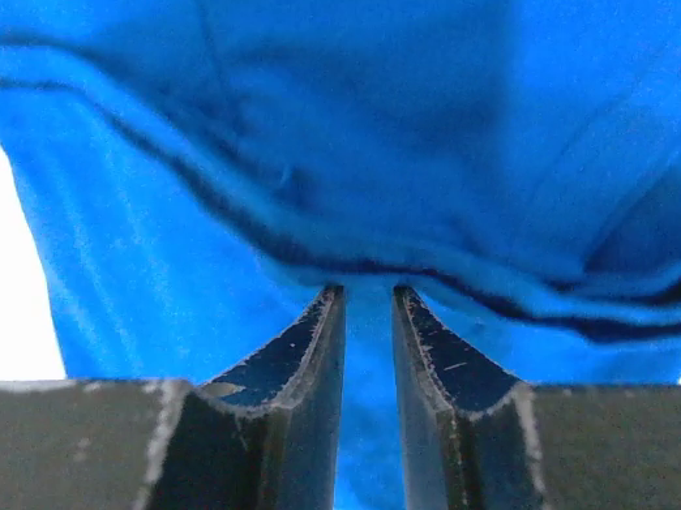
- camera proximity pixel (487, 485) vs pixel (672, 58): Pixel (487, 485).
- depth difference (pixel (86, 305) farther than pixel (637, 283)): 0.065 meters.
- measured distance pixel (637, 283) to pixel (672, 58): 0.065 meters.
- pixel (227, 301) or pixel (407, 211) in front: Pixel (407, 211).
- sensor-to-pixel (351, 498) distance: 0.231 meters.
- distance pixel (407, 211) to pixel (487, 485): 0.118 meters.
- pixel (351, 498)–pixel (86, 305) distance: 0.141 meters.
